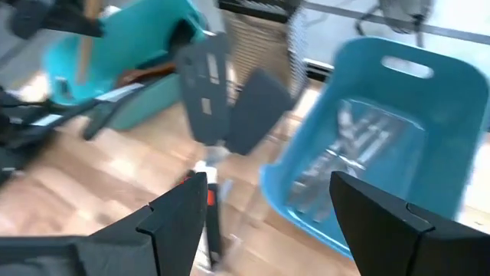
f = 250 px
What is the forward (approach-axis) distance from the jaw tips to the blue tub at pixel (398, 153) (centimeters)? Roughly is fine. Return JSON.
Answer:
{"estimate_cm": 25}
